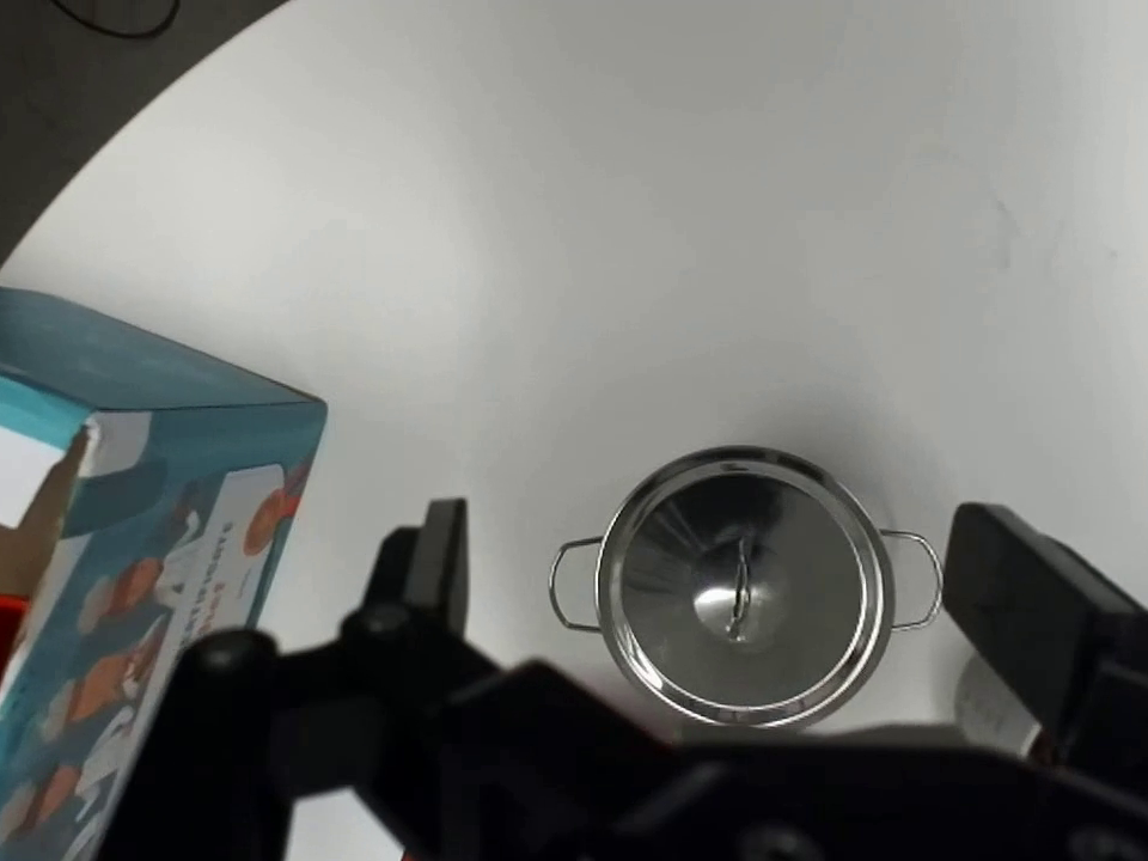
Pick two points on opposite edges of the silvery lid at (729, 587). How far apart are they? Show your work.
Real span ≈ 10.0 cm
Edge pixels: (596, 587), (893, 587)
Span in the image = 893 - 596 = 297 px
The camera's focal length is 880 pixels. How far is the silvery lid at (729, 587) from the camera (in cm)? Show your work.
Depth = focal length * real span / span in the image = 880 * 10.0 / 297 = 29.6 cm
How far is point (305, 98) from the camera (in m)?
0.386
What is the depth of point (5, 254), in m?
1.243
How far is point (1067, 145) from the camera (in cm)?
34.3
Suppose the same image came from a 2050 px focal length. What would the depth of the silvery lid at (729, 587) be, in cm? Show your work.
Depth = focal length * real span / span in the image = 2050 * 10.0 / 297 = 69.0 cm
